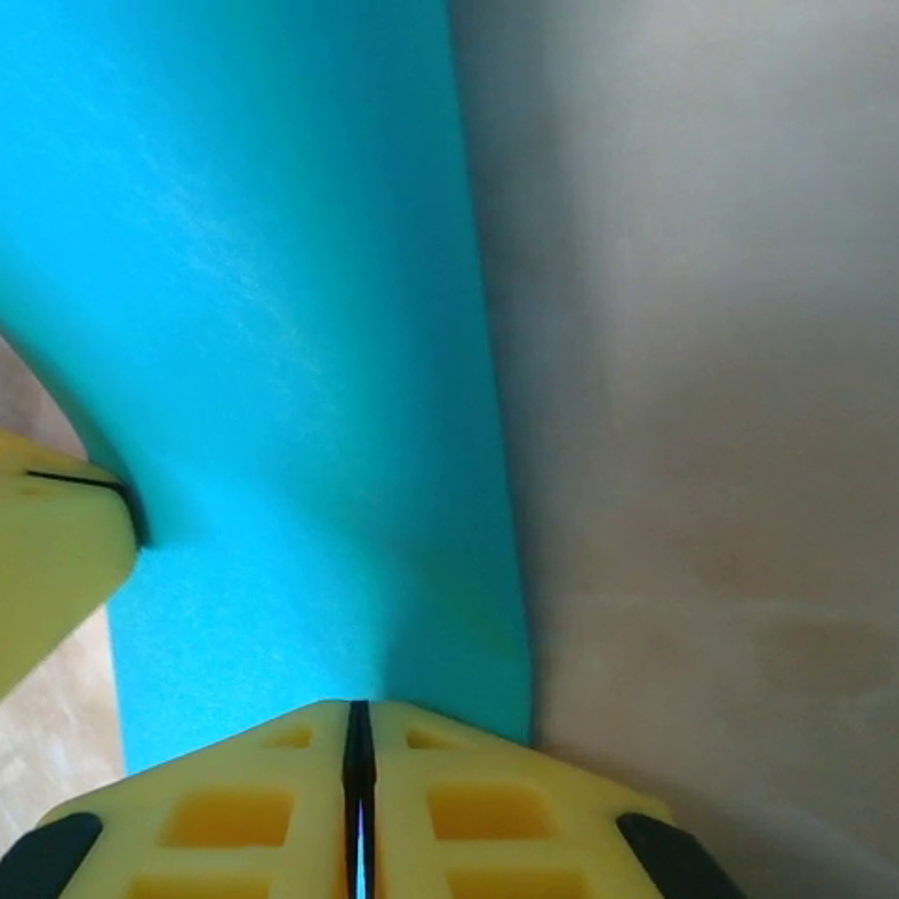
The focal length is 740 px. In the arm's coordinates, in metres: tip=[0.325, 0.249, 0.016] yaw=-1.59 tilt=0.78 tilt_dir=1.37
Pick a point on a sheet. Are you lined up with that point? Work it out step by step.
Sheet: pixel (283, 281)
Spot straight below the gripper: (388, 718)
Offset right in the image ≈ -0.009 m
Offset up in the image ≈ 0.056 m
Image right, in the arm's axes = (cos(yaw), sin(yaw)) = (cos(-1.59), sin(-1.59)) = (-0.019, -1.000)
Image up, in the arm's axes = (-sin(yaw), cos(yaw)) = (1.000, -0.019)
Move = offset right · image right + offset up · image up = -0.009 · (-0.019, -1.000) + 0.056 · (1.000, -0.019) = (0.056, 0.008) m
Target = tip + move = (0.325, 0.249) + (0.056, 0.008) = (0.381, 0.257) m
Length of the move = √(0.056² + 0.008²) = 0.057 m
Lined up (within 0.02 m)? 0.057 ≥ 0.02, so no
